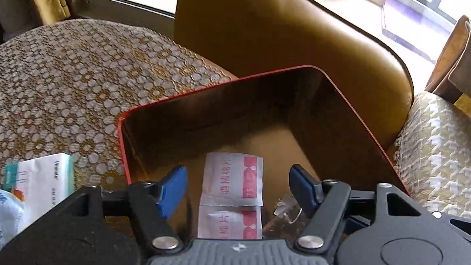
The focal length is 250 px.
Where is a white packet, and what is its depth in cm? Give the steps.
Pixel: (232, 182)
Endpoints: (203, 179), (262, 179)
Size in pixels = 262 - 203 = 59 px
Actual size ≈ 4.6 cm
Depth = focal length · actual size / size in pixels = 250 · 4.6 / 59 = 19.5 cm
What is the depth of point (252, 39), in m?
0.51
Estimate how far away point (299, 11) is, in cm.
45.4
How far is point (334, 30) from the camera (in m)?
0.44
